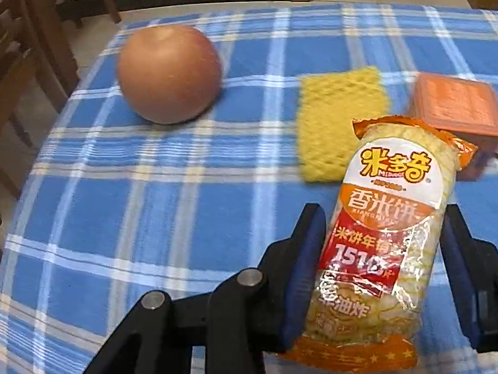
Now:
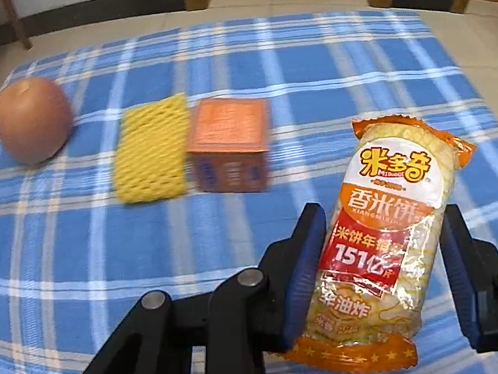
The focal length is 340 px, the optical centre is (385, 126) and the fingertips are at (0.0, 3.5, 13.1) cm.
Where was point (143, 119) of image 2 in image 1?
[328, 89]
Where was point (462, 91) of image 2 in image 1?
out of view
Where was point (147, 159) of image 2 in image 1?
[344, 134]
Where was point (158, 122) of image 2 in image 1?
[348, 95]
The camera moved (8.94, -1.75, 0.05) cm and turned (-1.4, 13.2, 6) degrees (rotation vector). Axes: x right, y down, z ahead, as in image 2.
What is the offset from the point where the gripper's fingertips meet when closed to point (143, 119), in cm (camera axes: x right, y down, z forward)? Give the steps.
Same point in image 1: (328, 89)
Lens distortion: too large to triangulate
Estimated depth ≈ 20.3 cm
Right of the camera ≈ -17.8 cm
Down from the camera ≈ -0.5 cm
From the fingertips = (right, down, depth) − fingertips = (-17.8, -0.5, 20.3) − (0.0, 3.5, 13.1) = (-17.8, -4.0, 7.2) cm
Between the fingers? no
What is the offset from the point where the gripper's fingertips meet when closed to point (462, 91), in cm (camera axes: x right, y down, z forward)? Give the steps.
Same point in image 1: out of view, so can't triangulate
Estimated depth ≈ 32.1 cm
Right of the camera = (x − centre x) × depth ÷ focal length = (462 − 385) × 32.1 ÷ 340 = 7.3 cm
Down from the camera = (y − centre y) × depth ÷ focal length = (91 − 126) × 32.1 ÷ 340 = -3.3 cm
From the fingertips = (right, down, depth) − fingertips = (7.3, -3.3, 32.1) − (0.0, 3.5, 13.1) = (7.3, -6.8, 19.0) cm
Between the fingers? no
